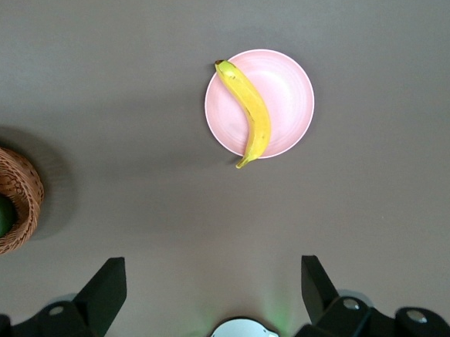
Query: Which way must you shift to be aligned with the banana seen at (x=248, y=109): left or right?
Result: Right.
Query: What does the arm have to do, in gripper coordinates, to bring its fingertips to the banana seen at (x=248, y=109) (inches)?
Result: 1.6 inches to the right, 3.7 inches up and 14.6 inches forward.
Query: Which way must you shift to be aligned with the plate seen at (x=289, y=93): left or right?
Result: Right.
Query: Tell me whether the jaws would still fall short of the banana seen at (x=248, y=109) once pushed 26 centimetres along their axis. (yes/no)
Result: Yes.
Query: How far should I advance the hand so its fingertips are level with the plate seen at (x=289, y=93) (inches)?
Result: Roughly 15.7 inches.
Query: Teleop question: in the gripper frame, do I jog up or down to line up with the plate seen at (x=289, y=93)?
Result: Up.
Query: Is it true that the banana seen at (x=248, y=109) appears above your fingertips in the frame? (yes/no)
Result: Yes.
